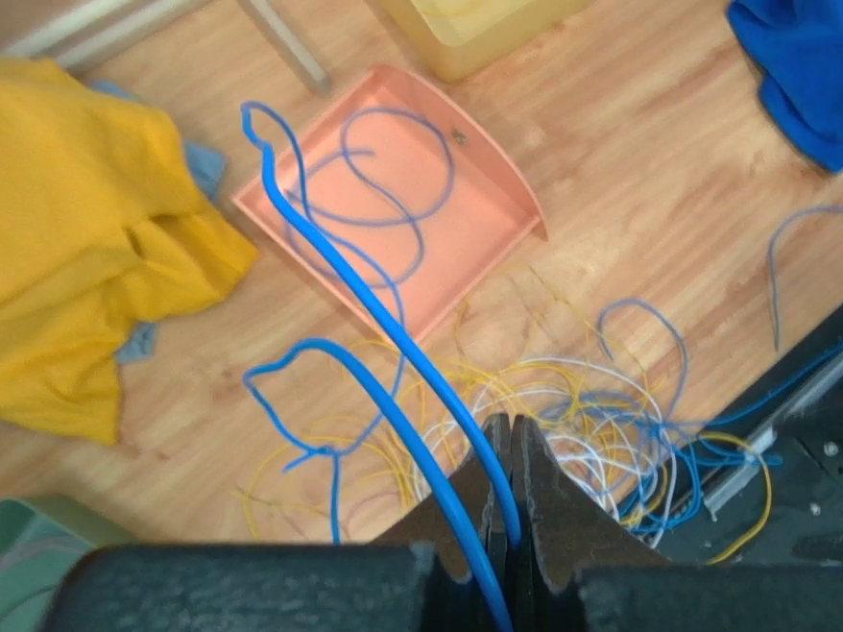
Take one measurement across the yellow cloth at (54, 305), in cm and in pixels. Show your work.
Real size ≈ 23.9 cm
Endpoints: (36, 429), (86, 87)
Size in pixels = √((86 - 36)² + (429 - 87)²) = 346 px
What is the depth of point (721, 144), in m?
0.59
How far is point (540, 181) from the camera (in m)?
0.56
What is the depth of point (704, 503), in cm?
52.7
